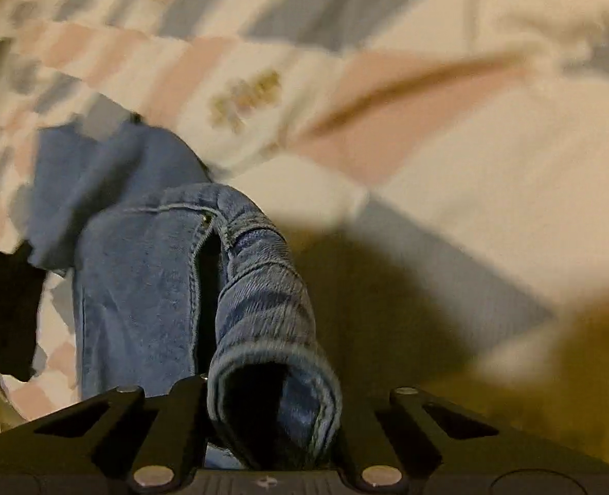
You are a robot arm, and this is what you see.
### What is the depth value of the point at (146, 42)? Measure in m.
0.398

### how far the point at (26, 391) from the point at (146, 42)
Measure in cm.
67.3

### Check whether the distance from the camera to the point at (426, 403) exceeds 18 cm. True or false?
False

